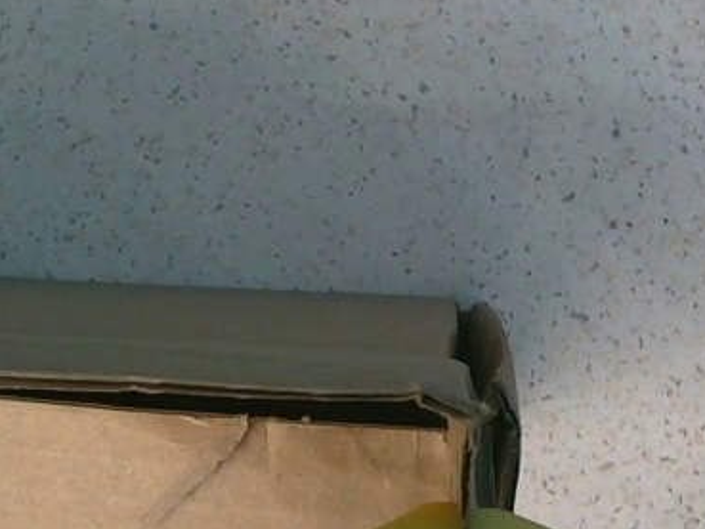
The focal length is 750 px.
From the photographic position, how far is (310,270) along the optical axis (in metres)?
0.297

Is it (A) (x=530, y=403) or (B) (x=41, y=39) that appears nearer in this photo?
(A) (x=530, y=403)

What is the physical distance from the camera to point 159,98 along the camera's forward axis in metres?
0.307

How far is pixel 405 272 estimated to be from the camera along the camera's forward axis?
0.959ft

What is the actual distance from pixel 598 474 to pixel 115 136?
23.1 centimetres

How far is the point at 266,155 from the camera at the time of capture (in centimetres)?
30.1

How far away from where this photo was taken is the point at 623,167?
285mm

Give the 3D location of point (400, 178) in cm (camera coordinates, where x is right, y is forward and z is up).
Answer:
(1.9, 29.5, 3.4)

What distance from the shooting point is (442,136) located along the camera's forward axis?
29.4cm

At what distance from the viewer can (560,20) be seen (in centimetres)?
29.1

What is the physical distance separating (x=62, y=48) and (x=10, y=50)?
20 millimetres

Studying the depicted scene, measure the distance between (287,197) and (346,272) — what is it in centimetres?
3.7

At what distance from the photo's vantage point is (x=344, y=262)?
0.969ft

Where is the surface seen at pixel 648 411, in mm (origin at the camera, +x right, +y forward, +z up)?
(115, 278, -57)

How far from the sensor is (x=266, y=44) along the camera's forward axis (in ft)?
0.996

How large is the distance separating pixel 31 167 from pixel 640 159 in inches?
9.44

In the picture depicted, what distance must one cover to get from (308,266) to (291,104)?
65 mm

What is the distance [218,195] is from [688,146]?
0.187 metres

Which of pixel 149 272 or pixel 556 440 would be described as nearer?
pixel 556 440

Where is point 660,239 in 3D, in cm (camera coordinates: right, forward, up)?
(12.1, 28.1, 1.0)

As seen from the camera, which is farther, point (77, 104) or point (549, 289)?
point (77, 104)
